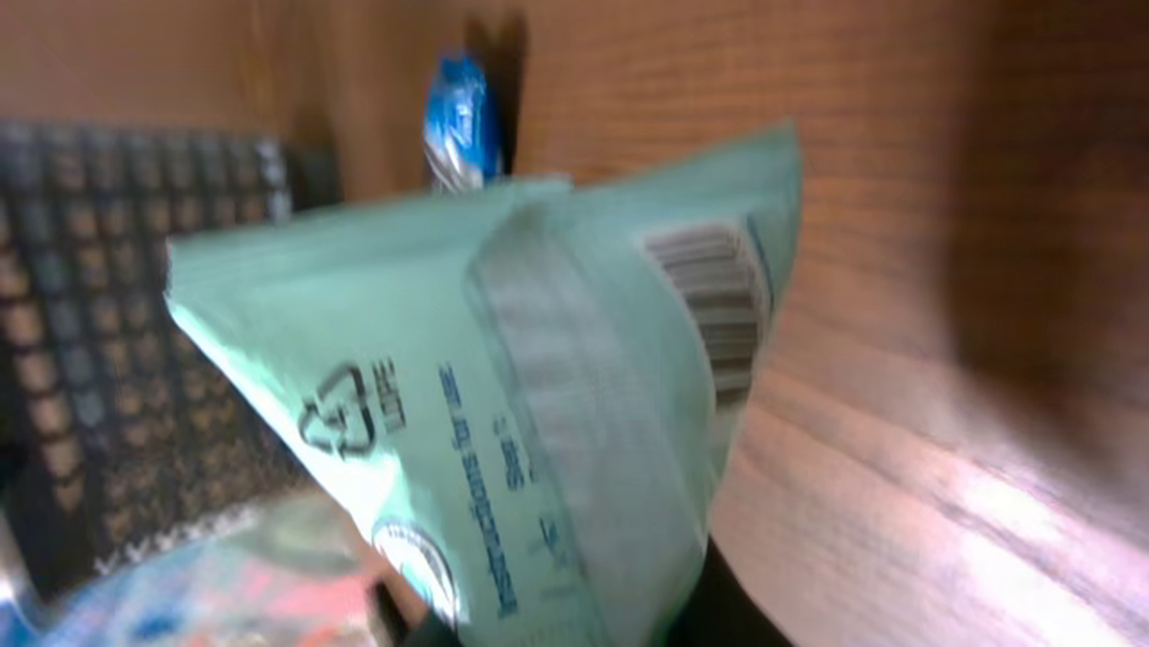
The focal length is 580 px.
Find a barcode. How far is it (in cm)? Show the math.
Pixel: (704, 257)
Opposite edges: (689, 228), (753, 366)
Size in pixels = √((753 - 689)² + (366 - 228)²) = 152 px
Physical size ≈ 2.0 cm
Distance from the camera = focal length · physical size / size in pixels = 580 · 2.0 / 152 = 7.6 cm
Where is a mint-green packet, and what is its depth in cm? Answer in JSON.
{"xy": [489, 344], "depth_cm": 6.8}
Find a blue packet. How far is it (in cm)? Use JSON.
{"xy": [460, 119], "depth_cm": 24.4}
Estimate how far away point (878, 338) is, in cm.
13.7
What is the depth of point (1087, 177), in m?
0.101
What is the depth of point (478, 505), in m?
0.062
